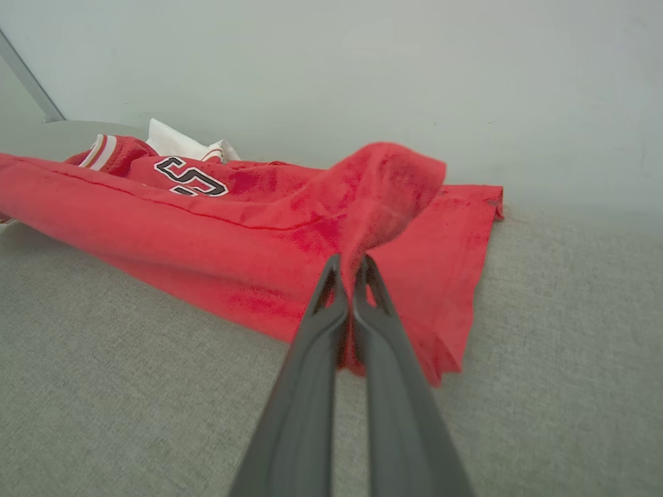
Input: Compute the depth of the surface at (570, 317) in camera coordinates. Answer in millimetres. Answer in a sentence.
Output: The surface at (570, 317) sits 195 mm from the camera.
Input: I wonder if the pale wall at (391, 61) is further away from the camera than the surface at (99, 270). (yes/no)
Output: yes
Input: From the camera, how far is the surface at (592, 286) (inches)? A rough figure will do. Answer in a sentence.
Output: Seen from the camera, the surface at (592, 286) lies at a depth of 8 in.
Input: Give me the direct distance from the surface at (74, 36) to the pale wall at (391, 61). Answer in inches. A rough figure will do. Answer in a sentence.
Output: Taking depth into account, the surface at (74, 36) and the pale wall at (391, 61) are 27 in apart.
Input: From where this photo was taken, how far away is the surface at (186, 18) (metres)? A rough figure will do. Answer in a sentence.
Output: Seen from the camera, the surface at (186, 18) lies at a depth of 0.51 m.
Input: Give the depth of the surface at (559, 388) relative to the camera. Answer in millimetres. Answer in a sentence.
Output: Seen from the camera, the surface at (559, 388) lies at a depth of 168 mm.
